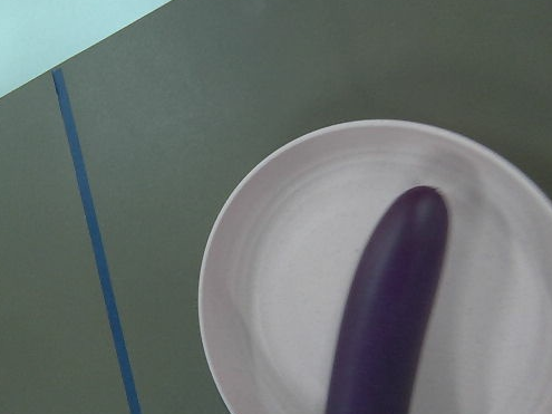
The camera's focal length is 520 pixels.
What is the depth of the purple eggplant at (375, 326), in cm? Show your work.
Real size ≈ 3.6 cm
Edge pixels: (343, 319), (422, 336)
Size in the image = √((422 − 343)² + (336 − 319)²) = 81 px
Distance = focal length × real size / size in the image = 520 × 3.6 / 81 = 23.1 cm
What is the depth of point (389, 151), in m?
0.25
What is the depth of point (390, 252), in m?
0.23
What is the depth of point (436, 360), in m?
0.26
